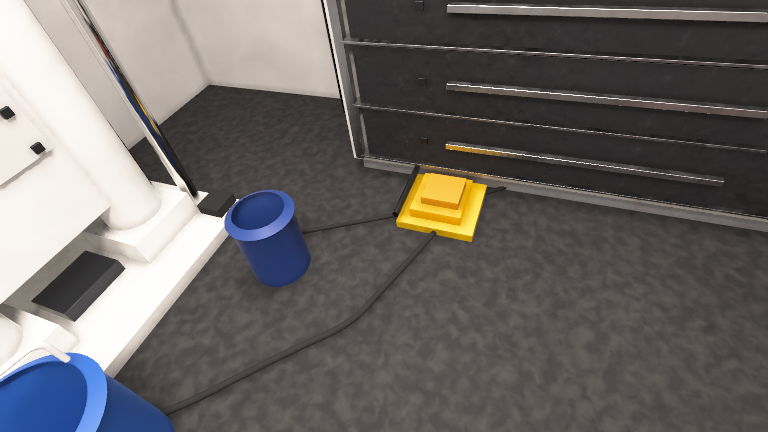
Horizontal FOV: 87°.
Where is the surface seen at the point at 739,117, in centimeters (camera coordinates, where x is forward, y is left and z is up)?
(125.6, -110.6, 30.6)

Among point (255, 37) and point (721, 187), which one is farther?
point (255, 37)

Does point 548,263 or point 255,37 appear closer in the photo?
point 548,263

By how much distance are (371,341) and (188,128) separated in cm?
190.0

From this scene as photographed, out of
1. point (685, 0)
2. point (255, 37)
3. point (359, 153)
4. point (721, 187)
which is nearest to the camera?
point (685, 0)

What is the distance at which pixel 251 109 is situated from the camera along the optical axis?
2612 mm

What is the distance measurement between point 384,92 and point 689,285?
1.339m

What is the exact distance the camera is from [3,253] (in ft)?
4.175

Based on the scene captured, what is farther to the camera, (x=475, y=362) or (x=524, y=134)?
(x=524, y=134)

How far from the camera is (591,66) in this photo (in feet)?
4.272

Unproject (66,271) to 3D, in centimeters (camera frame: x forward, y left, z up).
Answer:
(163.3, 128.4, -22.4)

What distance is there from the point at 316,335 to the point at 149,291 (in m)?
0.718

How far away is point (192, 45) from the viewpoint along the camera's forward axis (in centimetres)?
271.0

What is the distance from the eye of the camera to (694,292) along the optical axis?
1419mm

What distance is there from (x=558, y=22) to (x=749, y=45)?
507mm

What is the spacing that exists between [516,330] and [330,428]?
27.09 inches

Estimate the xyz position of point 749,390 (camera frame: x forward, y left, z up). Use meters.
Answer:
(1.188, -1.075, -0.513)

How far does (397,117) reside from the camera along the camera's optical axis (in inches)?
67.57

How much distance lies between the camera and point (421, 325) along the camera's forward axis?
1.439 m

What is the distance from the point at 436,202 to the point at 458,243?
0.635ft

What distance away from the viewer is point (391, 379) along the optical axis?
1318 mm

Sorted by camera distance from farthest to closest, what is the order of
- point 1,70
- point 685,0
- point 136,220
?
point 136,220 → point 1,70 → point 685,0

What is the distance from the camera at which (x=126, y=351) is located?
4.754 feet
